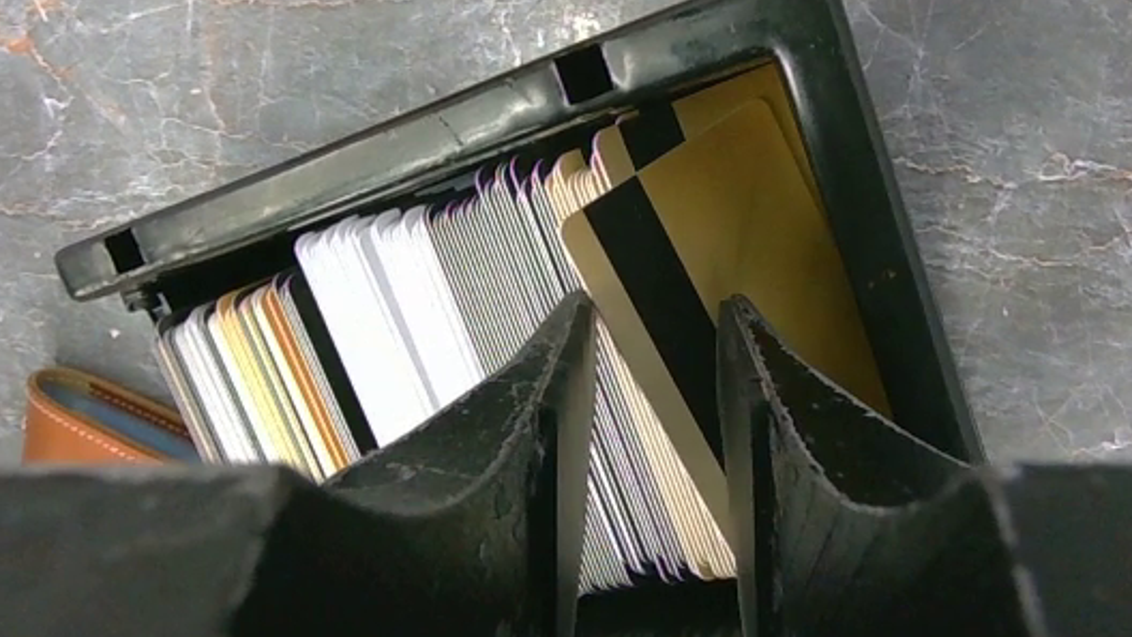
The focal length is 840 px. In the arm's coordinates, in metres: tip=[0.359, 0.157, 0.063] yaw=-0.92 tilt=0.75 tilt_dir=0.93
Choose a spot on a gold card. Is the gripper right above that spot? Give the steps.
Gold card: pixel (777, 232)
Spot straight below the gripper: (654, 311)
Error right in the picture ≈ 0.021 m
Error up in the picture ≈ 0.013 m
Picture right, in the arm's axes = (cos(yaw), sin(yaw)) = (cos(-0.92), sin(-0.92)) = (0.606, -0.796)
Picture up, in the arm's axes = (-sin(yaw), cos(yaw)) = (0.796, 0.606)
Move = error right · picture right + error up · picture up = 0.021 · (0.606, -0.796) + 0.013 · (0.796, 0.606) = (0.023, -0.009) m
New position = tip + move = (0.359, 0.157) + (0.023, -0.009) = (0.382, 0.148) m
Distance to move = √(0.023² + (-0.009)²) = 0.025 m
Lined up (within 0.02 m)? 0.025 ≥ 0.02, so no
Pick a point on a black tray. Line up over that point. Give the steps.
Black tray: pixel (477, 123)
Spot straight below the gripper: (654, 311)
Error right in the picture ≈ -0.017 m
Error up in the picture ≈ 0.036 m
Picture right, in the arm's axes = (cos(yaw), sin(yaw)) = (cos(-0.92), sin(-0.92)) = (0.606, -0.796)
Picture up, in the arm's axes = (-sin(yaw), cos(yaw)) = (0.796, 0.606)
Move = error right · picture right + error up · picture up = -0.017 · (0.606, -0.796) + 0.036 · (0.796, 0.606) = (0.018, 0.035) m
New position = tip + move = (0.359, 0.157) + (0.018, 0.035) = (0.377, 0.192) m
Distance to move = √(0.018² + 0.035²) = 0.039 m
Lined up before the move (within 0.02 m)? 0.039 ≥ 0.02, so no
